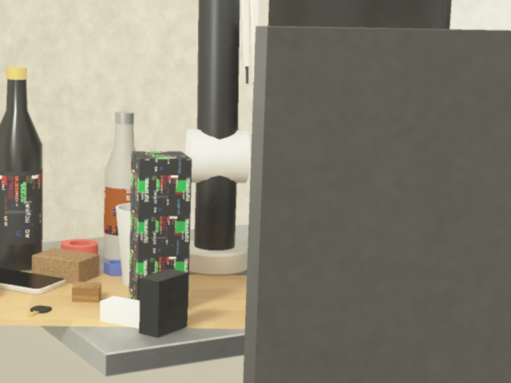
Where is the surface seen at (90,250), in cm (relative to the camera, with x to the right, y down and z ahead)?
(-26.0, 9.4, 178.7)

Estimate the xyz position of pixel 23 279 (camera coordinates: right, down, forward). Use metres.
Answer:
(-0.330, 0.126, 1.613)

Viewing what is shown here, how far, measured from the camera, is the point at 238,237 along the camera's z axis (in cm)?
197.8

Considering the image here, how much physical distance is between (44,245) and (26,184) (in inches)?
8.37

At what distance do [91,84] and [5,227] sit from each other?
116.20 inches

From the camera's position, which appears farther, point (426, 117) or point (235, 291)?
point (235, 291)

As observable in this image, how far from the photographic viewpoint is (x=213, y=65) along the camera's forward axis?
5.525 ft

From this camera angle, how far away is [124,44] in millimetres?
4458

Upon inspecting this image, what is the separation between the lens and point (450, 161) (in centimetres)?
108.8

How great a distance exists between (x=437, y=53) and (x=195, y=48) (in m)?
3.269

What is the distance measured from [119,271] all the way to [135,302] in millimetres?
236

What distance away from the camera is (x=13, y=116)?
1673 millimetres

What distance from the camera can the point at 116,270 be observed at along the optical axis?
1.683 metres

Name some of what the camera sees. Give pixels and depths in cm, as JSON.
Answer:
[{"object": "box", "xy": [66, 265], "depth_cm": 163.2}]

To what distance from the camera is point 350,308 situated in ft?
3.463

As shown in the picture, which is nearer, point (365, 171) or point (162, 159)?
point (365, 171)

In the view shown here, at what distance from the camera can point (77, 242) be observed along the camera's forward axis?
1.821 m

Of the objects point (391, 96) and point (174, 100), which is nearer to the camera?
point (391, 96)
